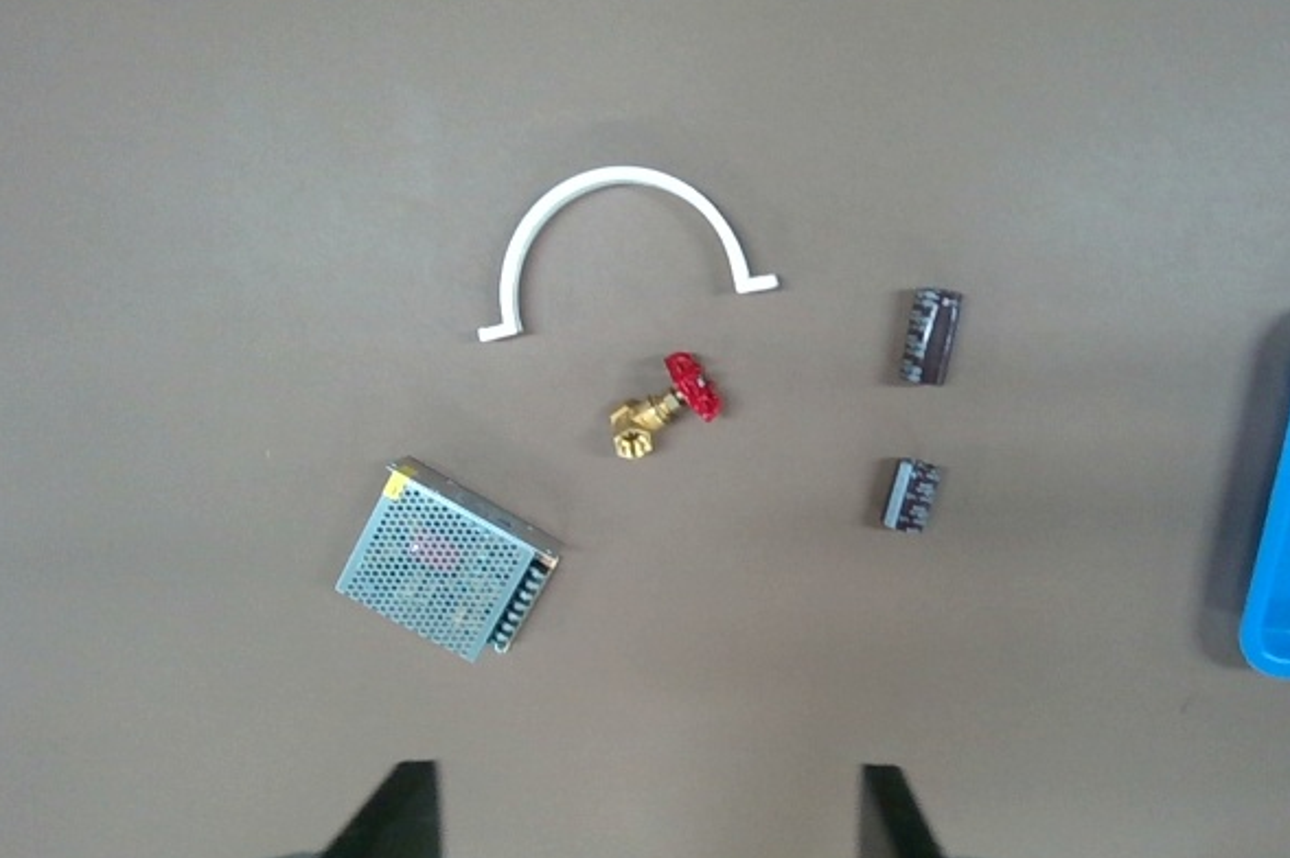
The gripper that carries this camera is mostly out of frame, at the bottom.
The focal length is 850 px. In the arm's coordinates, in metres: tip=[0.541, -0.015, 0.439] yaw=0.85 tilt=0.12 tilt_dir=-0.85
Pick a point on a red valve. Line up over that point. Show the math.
Red valve: pixel (693, 388)
Going straight down, the gripper lands at: (698, 459)
Error right in the picture: about -0.001 m
Error up in the picture: about 0.054 m
Picture right, in the arm's axes = (cos(yaw), sin(yaw)) = (cos(0.85), sin(0.85)) = (0.660, 0.751)
Picture up, in the arm's axes = (-sin(yaw), cos(yaw)) = (-0.751, 0.660)
Move = error right * picture right + error up * picture up = -0.001 * (0.660, 0.751) + 0.054 * (-0.751, 0.660) = (-0.041, 0.035) m
New position = tip + move = (0.541, -0.015) + (-0.041, 0.035) = (0.500, 0.020) m
Length of the move = sqrt((-0.041)^2 + 0.035^2) = 0.054 m
Lined up before the move (within 0.02 m)? 0.054 >= 0.02, so no
